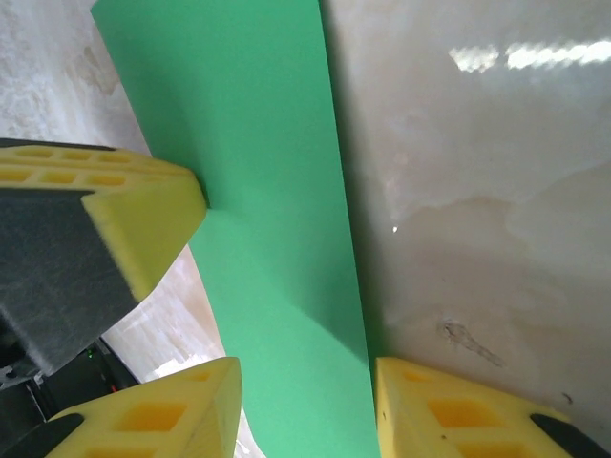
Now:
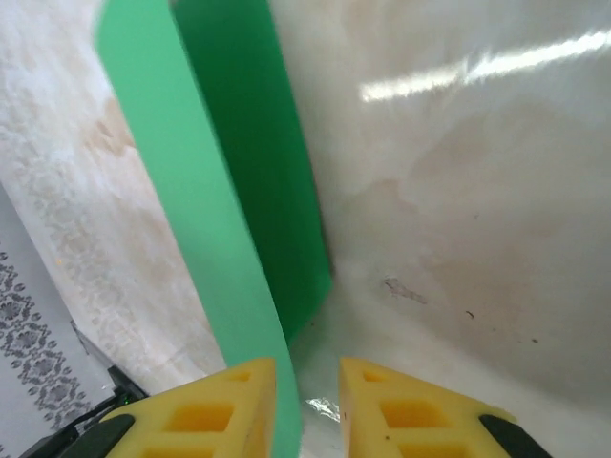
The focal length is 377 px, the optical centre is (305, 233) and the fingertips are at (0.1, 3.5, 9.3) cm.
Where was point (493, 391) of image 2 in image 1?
out of view
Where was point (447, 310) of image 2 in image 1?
[531, 383]
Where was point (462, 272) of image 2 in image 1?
[575, 345]
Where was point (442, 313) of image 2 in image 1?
[522, 384]
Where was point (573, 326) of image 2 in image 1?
out of view
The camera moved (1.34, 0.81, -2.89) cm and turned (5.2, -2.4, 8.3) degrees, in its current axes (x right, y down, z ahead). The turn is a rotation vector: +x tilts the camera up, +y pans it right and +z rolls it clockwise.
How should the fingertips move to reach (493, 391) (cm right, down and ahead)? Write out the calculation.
In image 1: out of view, so can't triangulate
Depth ≈ 9.4 cm
Right of the camera = (x - centre x) · depth / focal length = (493 - 305) · 9.4 / 377 = 4.7 cm
Down from the camera = (y - centre y) · depth / focal length = (391 - 233) · 9.4 / 377 = 3.9 cm
From the fingertips = (right, down, depth) - fingertips = (4.7, 3.9, 9.4) - (0.1, 3.5, 9.3) = (4.6, 0.4, 0.1) cm
Is that point where the fingertips would close? maybe
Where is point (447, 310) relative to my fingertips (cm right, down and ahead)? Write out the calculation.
In image 1: (531, 383)
Lens distortion: small
Without the rotation = (531, 383) rotated by (-5.2, 2.4, -8.3) degrees = (586, 391)
Disparity in x = 586 - 447 = 139 px
Pixels from centre = 586 - 305 = 281 px
Depth = (focal length · move right - pixels from centre · move ahead) / disparity = (377 · 1.34 - 281 · (-2.89)) / 139 = (505.18 - (-812.09)) / 139 = 1317.27 / 139 = 9.5 cm
Right of the camera = (x - centre x) · depth / focal length = (447 - 305) · 9.5 / 377 = 3.6 cm
Down from the camera = (y - centre y) · depth / focal length = (310 - 233) · 9.5 / 377 = 1.9 cm
From the fingertips = (right, down, depth) - fingertips = (3.6, 1.9, 9.5) - (0.1, 3.5, 9.3) = (3.5, -1.6, 0.2) cm
Is that point where the fingertips would close? maybe
